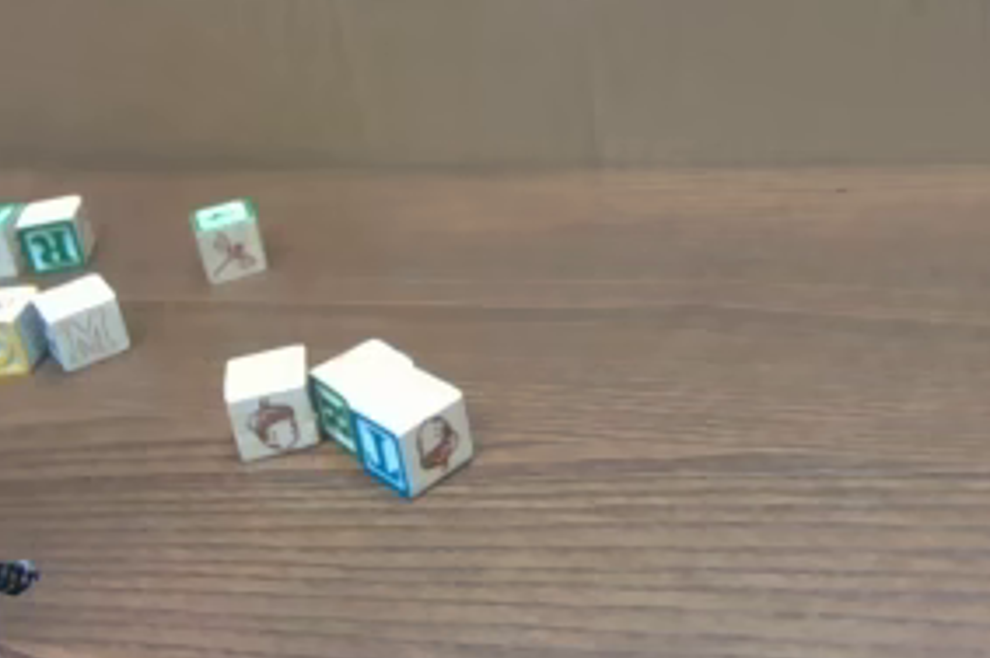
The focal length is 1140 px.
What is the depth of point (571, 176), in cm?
65.2
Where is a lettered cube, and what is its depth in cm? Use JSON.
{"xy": [1, 320], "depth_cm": 50.3}
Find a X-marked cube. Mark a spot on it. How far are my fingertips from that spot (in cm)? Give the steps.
Where the fingertips would meet: pixel (582, 623), depth ≈ 9.5 cm
X-marked cube: pixel (264, 379), depth ≈ 43.3 cm
Ahead = object depth - fingertip depth = 43.3 - 9.5 = 33.8 cm
Right of the fingertips ≈ -12.2 cm
Down from the fingertips ≈ 3.2 cm
Straight-line distance = √(ahead² + right² + down²) = √(33.8² + (-12.2)² + 3.2²) = 36.1 cm
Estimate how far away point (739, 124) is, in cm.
62.8
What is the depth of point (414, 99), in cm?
67.3
